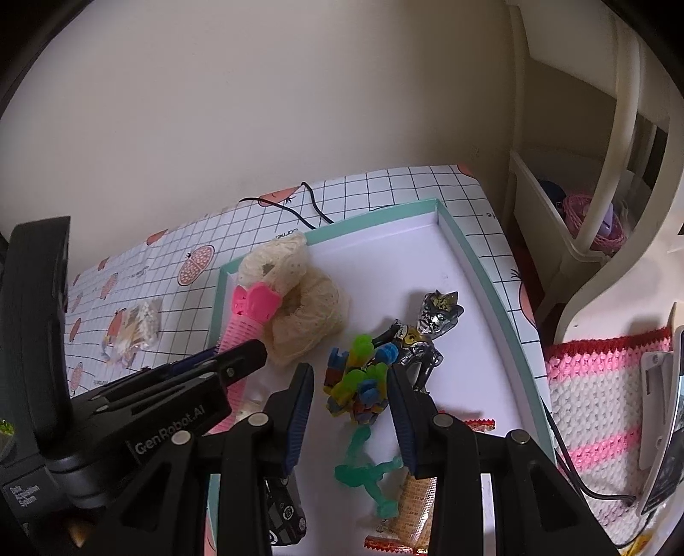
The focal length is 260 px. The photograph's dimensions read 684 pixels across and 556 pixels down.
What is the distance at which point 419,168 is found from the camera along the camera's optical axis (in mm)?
307

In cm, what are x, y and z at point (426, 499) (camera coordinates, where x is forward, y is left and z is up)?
(11.0, -4.4, -11.0)

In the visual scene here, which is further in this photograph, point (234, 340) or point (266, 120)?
point (266, 120)

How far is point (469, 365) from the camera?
6.56 inches

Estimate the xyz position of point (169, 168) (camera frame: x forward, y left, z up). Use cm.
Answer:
(34.5, 31.6, 23.6)

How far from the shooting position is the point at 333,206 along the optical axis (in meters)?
0.305

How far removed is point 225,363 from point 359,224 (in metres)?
0.170

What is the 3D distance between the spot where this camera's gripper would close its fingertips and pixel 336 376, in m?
0.009

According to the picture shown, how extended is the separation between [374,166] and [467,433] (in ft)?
1.253

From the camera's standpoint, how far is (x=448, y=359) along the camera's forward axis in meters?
0.174

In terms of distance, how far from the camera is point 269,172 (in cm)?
37.3

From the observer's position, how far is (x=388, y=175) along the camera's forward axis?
31.1 cm

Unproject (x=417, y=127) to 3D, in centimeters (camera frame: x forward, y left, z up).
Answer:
(29.8, -9.9, 24.0)

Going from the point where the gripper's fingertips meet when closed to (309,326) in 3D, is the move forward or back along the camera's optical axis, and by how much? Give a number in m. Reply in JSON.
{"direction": "forward", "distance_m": 0.057}

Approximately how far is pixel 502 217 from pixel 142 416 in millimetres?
504

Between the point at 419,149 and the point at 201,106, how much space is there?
0.331 metres

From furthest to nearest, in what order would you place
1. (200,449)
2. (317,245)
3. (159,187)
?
1. (159,187)
2. (317,245)
3. (200,449)

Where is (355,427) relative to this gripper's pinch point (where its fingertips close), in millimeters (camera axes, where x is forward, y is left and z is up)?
(35, -5, -50)

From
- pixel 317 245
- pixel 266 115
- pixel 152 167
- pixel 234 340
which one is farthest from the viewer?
pixel 152 167

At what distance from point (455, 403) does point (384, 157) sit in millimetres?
339

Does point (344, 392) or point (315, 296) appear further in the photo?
point (315, 296)

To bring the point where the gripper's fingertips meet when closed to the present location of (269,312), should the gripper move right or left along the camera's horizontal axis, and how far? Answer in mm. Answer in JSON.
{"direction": "left", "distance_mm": 54}

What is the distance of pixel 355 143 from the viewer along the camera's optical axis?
33.1cm

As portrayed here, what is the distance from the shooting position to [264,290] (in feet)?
0.559

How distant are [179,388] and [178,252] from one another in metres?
0.357

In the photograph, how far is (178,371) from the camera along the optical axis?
0.440 feet
